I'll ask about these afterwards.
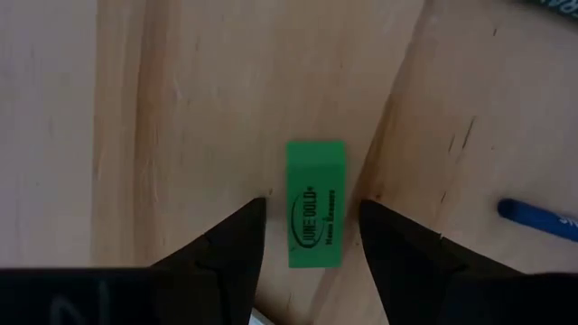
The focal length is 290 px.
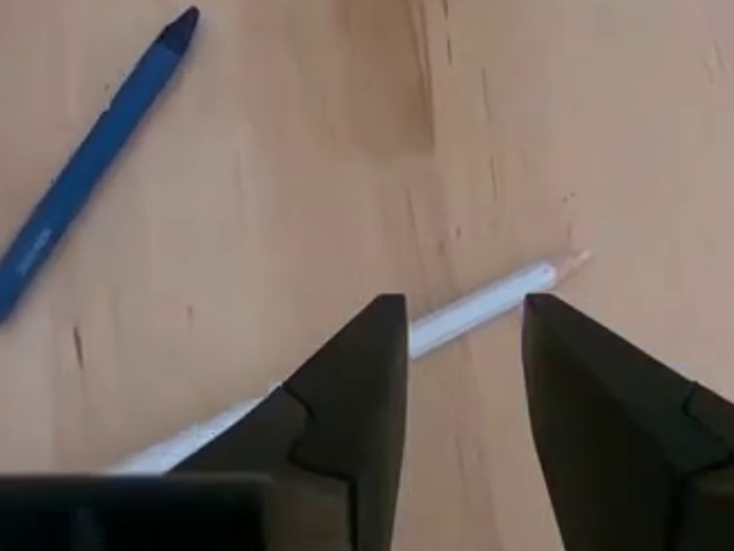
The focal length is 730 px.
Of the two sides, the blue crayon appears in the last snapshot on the left.
